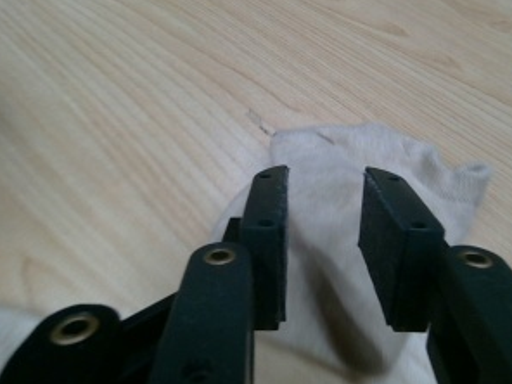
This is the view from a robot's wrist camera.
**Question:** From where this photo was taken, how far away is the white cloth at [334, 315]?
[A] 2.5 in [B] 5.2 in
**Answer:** B

